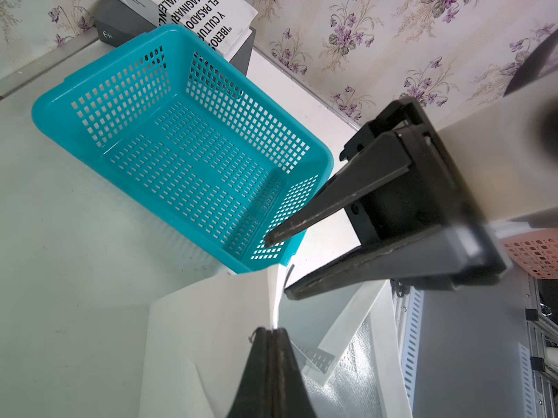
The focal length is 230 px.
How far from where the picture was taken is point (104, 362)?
0.965ft

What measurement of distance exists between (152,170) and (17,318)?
23.9 centimetres

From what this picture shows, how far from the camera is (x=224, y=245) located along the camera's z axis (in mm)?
398

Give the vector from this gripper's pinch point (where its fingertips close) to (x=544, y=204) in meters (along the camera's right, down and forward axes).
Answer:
(0.109, -0.051, 0.001)

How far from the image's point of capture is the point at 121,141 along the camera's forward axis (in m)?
0.383

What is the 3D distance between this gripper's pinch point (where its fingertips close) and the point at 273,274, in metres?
0.027

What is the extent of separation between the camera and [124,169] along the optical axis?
37.2 centimetres

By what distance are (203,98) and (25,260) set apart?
349 millimetres

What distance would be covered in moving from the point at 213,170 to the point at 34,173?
251 mm

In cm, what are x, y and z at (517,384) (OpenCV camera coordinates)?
(57.3, 39.4, 58.3)

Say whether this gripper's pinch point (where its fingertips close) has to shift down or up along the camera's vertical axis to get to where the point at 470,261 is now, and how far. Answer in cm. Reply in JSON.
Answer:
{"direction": "up", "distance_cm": 2.5}

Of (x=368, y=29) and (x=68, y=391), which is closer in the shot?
(x=68, y=391)

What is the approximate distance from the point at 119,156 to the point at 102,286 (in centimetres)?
18.9

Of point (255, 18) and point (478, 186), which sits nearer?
point (478, 186)

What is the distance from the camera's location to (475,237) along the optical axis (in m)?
0.118

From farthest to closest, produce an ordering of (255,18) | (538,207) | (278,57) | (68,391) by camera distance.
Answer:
(278,57), (255,18), (68,391), (538,207)

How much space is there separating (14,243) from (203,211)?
238mm

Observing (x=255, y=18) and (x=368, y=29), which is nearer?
(x=368, y=29)

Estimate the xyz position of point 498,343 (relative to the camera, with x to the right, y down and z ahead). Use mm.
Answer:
(547, 315, 602)

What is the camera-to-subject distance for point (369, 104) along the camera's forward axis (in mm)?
683

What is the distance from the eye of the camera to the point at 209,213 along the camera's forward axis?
1.327 feet

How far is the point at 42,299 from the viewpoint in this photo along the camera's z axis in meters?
0.288

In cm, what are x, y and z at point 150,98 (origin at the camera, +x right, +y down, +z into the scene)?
(-22.3, -18.0, 40.1)

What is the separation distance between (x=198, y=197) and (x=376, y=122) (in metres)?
0.330

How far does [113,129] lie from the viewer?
362 millimetres

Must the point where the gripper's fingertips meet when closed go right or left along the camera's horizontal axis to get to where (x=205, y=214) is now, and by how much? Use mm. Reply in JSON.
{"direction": "left", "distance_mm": 124}

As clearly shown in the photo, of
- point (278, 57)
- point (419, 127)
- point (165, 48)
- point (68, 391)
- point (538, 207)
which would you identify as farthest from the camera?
point (278, 57)
